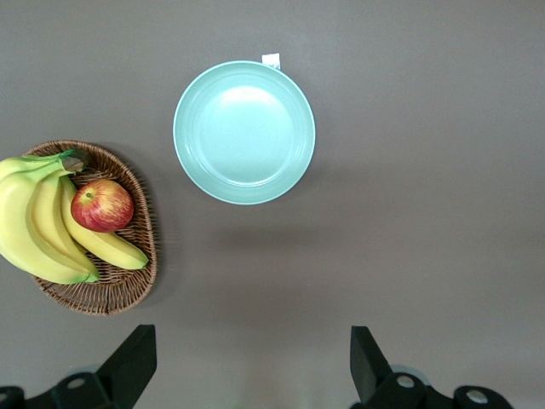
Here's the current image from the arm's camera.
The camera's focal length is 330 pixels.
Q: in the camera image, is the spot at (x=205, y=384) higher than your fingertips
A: no
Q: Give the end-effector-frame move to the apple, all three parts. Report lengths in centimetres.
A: 22.3 centimetres to the left, then 4.0 centimetres up, then 28.5 centimetres forward
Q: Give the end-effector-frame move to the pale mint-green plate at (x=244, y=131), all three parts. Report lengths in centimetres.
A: 3.4 centimetres to the left, then 14.5 centimetres up, then 32.8 centimetres forward
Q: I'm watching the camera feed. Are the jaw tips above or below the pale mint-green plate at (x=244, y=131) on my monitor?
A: below
